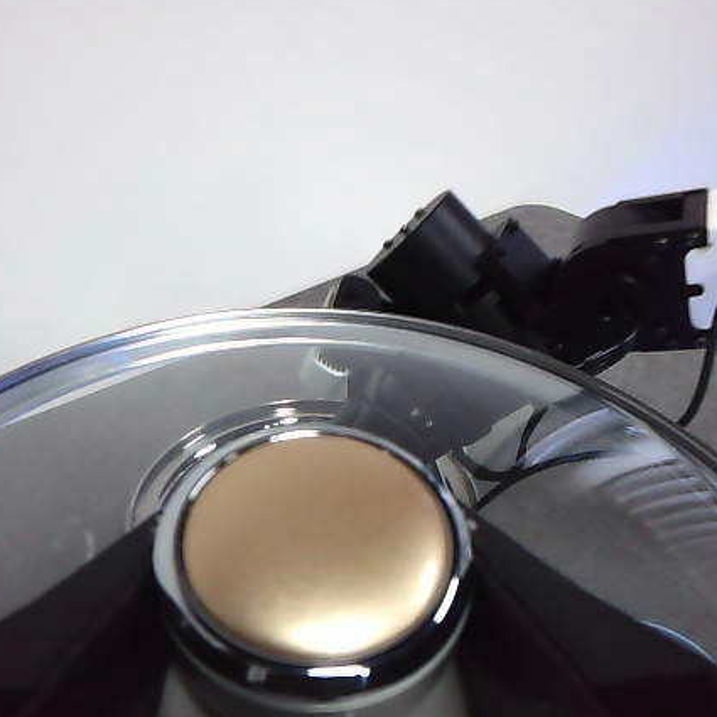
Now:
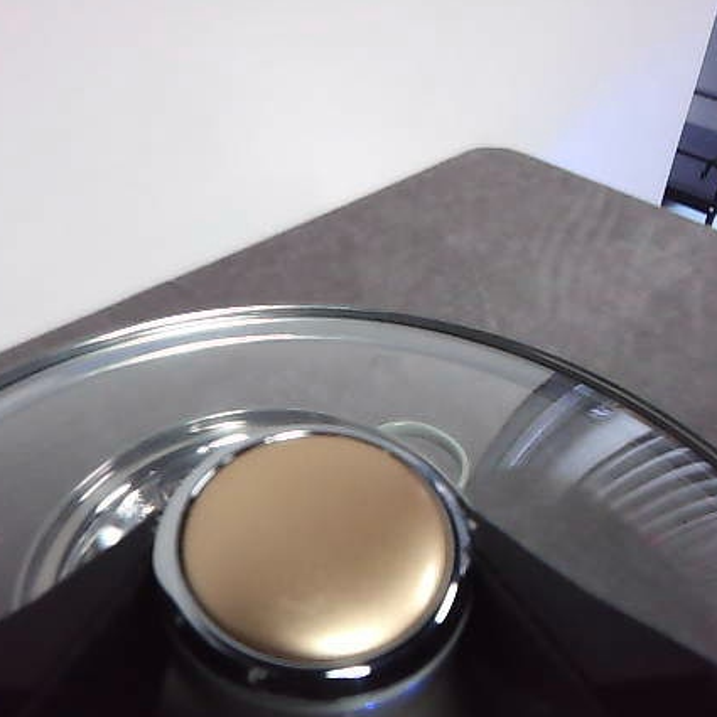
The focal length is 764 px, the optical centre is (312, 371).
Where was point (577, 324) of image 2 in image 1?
hidden
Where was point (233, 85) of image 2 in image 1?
[301, 152]
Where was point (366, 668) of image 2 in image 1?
moved
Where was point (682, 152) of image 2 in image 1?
out of view
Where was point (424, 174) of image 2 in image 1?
hidden
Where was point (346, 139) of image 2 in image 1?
[398, 197]
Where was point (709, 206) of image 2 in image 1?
out of view
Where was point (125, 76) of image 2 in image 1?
[214, 146]
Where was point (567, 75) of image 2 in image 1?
[604, 141]
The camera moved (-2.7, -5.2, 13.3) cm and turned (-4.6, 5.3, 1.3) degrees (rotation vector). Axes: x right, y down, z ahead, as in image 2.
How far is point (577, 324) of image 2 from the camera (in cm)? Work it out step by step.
In image 1: hidden, so can't triangulate
Depth by eye ≈ 77.4 cm
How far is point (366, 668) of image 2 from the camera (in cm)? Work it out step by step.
In image 1: it moved, so can't triangulate
Depth by eye ≈ 8.2 cm
